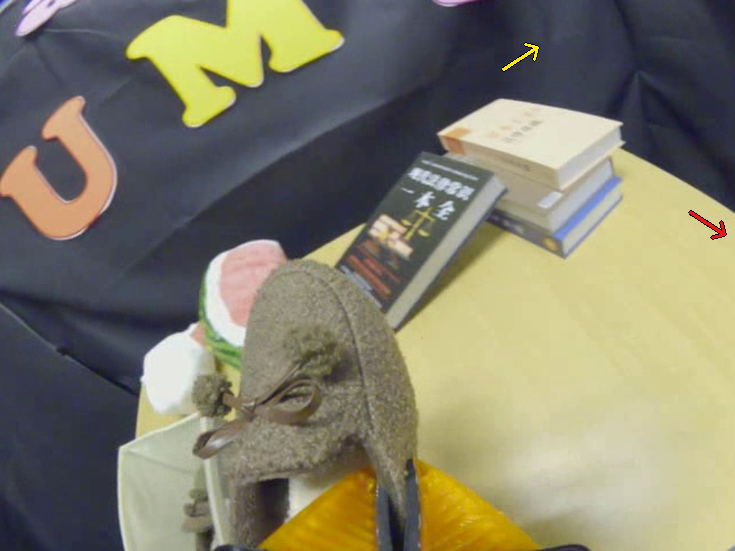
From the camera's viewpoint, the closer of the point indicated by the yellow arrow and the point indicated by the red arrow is the point indicated by the red arrow.
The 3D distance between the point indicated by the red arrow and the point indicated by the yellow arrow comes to 25 in.
